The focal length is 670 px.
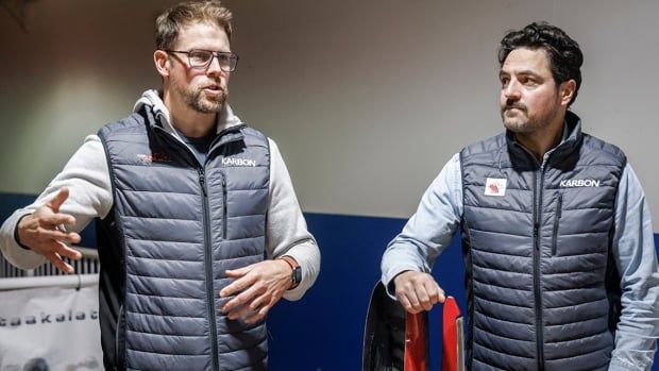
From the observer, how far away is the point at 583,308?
184 centimetres

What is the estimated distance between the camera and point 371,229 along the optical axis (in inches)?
127

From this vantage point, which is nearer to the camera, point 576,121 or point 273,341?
point 576,121

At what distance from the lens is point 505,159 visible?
77.2 inches

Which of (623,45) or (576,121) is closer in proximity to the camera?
(576,121)

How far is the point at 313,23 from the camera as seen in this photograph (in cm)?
346

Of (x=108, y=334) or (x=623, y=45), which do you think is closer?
(x=108, y=334)

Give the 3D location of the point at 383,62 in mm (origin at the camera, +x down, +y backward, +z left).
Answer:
(-579, -3150, -252)

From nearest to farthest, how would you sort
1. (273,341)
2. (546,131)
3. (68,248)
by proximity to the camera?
1. (68,248)
2. (546,131)
3. (273,341)

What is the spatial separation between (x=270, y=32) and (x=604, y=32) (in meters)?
1.79

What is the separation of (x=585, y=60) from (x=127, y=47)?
10.2 feet

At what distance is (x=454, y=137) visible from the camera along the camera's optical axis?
2908mm

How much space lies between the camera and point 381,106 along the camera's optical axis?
10.4 feet

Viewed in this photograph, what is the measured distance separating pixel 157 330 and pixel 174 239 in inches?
9.6

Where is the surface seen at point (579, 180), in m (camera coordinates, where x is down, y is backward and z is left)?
(-0.01, -1.88, -0.70)

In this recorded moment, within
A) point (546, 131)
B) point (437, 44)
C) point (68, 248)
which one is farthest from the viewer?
point (437, 44)

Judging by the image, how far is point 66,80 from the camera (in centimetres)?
530

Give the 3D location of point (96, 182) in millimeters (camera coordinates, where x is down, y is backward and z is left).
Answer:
(-9, -1798, 626)

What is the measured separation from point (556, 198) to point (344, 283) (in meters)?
1.63

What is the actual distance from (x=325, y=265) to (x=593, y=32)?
5.51ft

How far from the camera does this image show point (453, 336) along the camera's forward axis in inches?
67.3

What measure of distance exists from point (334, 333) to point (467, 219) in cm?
162

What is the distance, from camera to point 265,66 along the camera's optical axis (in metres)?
3.66
